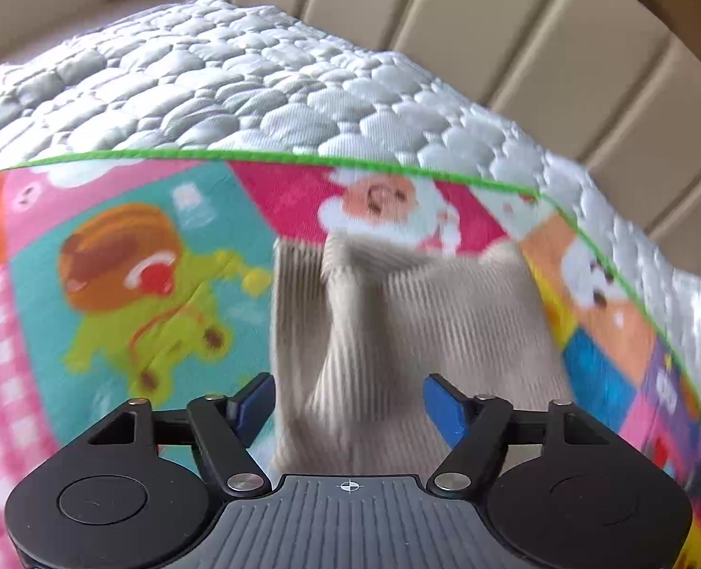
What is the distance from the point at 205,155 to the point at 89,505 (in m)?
0.277

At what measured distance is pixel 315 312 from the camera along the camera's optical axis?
7.23 inches

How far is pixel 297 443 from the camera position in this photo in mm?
148

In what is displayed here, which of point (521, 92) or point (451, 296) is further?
point (521, 92)

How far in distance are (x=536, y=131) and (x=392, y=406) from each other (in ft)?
1.740

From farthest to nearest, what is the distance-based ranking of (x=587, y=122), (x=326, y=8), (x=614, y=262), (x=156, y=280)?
(x=326, y=8) > (x=587, y=122) > (x=614, y=262) > (x=156, y=280)

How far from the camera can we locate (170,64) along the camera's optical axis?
339 mm

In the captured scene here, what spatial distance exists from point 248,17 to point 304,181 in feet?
1.539

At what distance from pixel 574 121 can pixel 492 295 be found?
17.54 inches

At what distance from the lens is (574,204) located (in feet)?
1.387

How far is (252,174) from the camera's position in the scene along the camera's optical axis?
26.7cm

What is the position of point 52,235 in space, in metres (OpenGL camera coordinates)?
(-0.215, 0.038, -0.184)

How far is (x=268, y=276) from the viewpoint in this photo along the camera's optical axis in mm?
225

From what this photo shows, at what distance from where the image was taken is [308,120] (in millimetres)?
334

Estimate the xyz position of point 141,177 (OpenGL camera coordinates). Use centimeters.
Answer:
(-16.4, 8.6, -23.3)

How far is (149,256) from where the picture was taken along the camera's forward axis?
0.204 meters

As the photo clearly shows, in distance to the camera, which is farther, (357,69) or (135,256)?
(357,69)

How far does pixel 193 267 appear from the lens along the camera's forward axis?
0.211 m

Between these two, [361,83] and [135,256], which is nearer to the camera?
[135,256]

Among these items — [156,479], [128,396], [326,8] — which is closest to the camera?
[156,479]

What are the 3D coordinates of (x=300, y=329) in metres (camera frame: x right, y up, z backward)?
(-0.025, -0.023, -0.178)

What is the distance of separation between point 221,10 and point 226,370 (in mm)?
680

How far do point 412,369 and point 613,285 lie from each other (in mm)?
316
